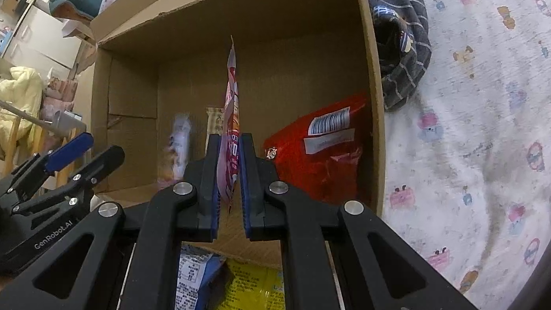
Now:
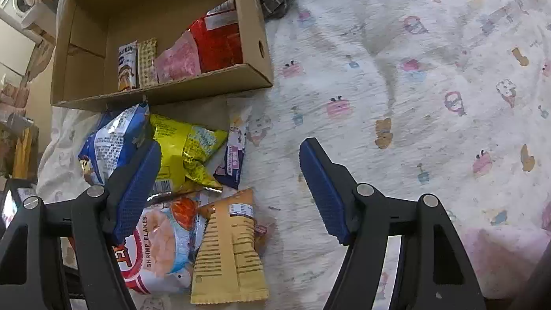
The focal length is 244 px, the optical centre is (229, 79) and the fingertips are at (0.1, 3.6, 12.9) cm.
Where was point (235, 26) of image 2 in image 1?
[346, 146]
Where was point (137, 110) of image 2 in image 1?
[211, 259]
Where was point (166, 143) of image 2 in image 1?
[247, 299]
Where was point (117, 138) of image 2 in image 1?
[188, 292]
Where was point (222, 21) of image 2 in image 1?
[330, 141]
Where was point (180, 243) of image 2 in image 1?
out of view
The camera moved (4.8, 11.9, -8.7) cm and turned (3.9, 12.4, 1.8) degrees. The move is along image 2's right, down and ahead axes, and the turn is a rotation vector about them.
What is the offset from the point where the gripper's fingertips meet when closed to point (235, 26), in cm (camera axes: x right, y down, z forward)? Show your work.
Same point in image 1: (346, 146)
Lens distortion: significant, but it mostly cancels in the depth
Corrected for the turn = (346, 146) rotated by (-3.9, -12.4, -1.8) degrees = (290, 156)
Shift in y = 156 - 26 = 130 px
Pixels from centre = 156 - 79 = 77 px
Depth = (focal length × move down - pixels from centre × move ahead) / shift = (244 × 11.9 - 77 × (-8.7)) / 130 = (2903.6 - (-669.9)) / 130 = 3573.5 / 130 = 27.5 cm
Right of the camera = (x - centre x) × depth / focal length = (235 - 229) × 27.5 / 244 = 0.7 cm
Down from the camera = (y - centre y) × depth / focal length = (26 - 79) × 27.5 / 244 = -6.0 cm
Offset = (right, down, depth) - fingertips = (0.7, -6.0, 27.5) - (0.1, 3.6, 12.9) = (0.6, -9.6, 14.6) cm
Between the fingers? no
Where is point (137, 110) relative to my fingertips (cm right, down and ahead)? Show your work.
Same point in image 1: (211, 259)
Lens distortion: too large to triangulate
Depth by eye ≈ 22.0 cm
Right of the camera ≈ -8.8 cm
Down from the camera ≈ 2.9 cm
Offset = (right, down, depth) - fingertips = (-8.8, 2.9, 22.0) - (0.1, 3.6, 12.9) = (-8.9, -0.7, 9.1) cm
Between the fingers? no
